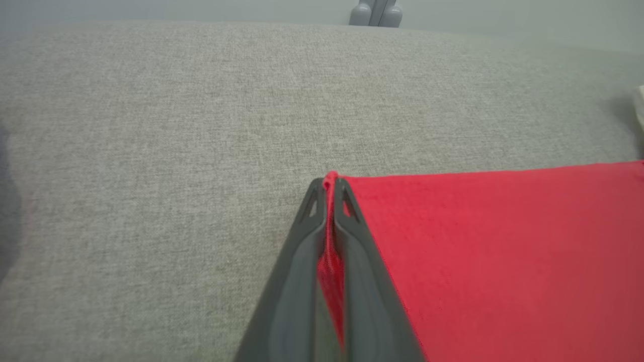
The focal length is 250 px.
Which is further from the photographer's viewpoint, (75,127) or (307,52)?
(307,52)

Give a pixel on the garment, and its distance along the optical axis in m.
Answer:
(503, 252), 0.118 m

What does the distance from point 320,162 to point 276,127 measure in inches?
1.30

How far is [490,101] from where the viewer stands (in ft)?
0.587

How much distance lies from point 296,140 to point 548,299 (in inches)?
5.74

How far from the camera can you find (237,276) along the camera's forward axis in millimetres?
102

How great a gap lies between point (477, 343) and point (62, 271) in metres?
0.172

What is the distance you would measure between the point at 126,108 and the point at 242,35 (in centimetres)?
9.6

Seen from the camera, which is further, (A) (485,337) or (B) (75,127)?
(B) (75,127)

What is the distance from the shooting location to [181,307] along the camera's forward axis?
94mm

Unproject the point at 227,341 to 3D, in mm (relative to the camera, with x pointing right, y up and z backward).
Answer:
(-35, -64, -91)

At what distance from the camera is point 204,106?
0.141m

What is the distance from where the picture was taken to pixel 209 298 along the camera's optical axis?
9.7cm

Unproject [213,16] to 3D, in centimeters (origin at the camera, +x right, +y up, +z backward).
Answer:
(-19.6, 28.6, -44.0)

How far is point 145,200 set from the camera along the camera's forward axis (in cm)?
11.1

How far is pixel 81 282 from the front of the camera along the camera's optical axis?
0.093 m

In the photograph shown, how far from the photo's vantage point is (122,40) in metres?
0.165

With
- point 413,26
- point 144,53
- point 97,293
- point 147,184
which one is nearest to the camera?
point 97,293
